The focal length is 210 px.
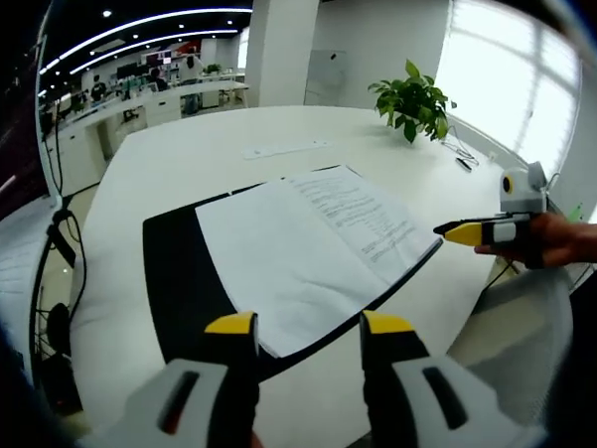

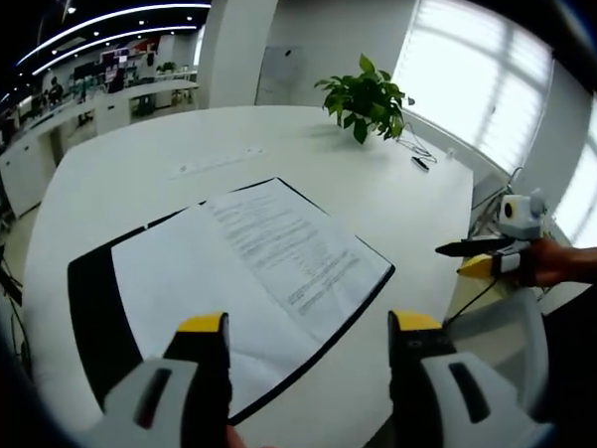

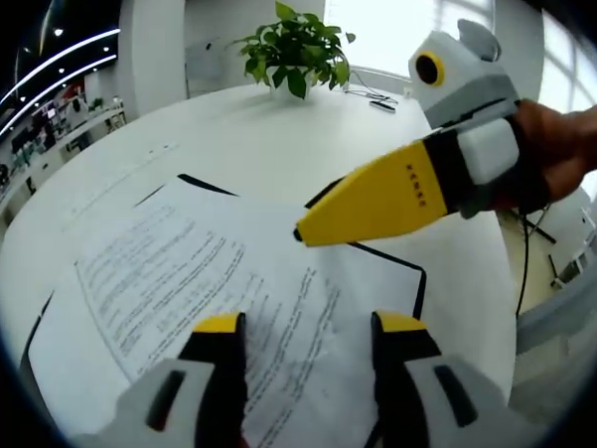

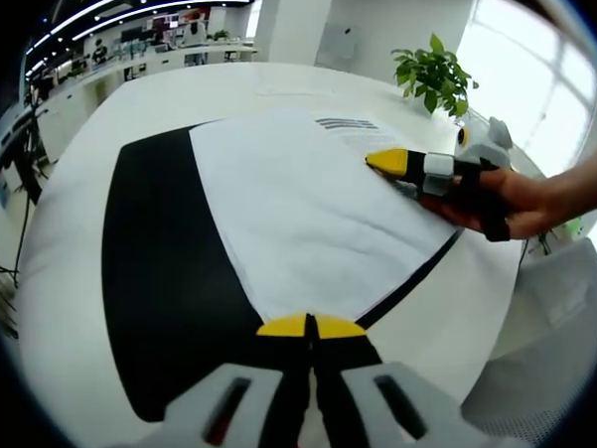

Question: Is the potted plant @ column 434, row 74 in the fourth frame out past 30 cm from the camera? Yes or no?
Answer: Yes.

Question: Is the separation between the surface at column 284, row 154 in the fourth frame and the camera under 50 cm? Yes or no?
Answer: Yes.

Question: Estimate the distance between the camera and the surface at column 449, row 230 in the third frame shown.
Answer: 19.6 cm.

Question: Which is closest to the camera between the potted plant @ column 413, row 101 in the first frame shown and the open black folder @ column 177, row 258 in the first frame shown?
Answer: The open black folder.

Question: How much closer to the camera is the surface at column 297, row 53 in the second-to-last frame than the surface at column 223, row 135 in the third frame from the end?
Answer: 15.4 cm.

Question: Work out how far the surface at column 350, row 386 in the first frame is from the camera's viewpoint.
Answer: 17.0 cm.

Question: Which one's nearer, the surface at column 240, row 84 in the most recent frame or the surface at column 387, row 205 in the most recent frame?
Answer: The surface at column 387, row 205 in the most recent frame.

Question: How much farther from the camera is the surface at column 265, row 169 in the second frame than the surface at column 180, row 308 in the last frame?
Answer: 38.7 cm.

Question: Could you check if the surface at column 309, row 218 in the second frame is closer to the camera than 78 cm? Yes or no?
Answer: Yes.

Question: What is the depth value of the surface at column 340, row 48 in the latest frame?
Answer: 235.7 cm.

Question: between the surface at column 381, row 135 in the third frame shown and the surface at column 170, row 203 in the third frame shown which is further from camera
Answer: The surface at column 381, row 135 in the third frame shown.

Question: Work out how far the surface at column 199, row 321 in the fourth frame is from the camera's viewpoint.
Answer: 10.9 cm.

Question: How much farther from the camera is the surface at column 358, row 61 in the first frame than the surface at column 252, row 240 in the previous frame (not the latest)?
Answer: 209.1 cm.

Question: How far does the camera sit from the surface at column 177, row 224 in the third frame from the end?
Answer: 30.7 cm.

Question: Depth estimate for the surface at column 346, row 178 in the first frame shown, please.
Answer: 47.0 cm.

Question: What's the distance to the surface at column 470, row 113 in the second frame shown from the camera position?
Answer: 138.8 cm.

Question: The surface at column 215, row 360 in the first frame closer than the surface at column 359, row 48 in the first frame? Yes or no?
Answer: Yes.

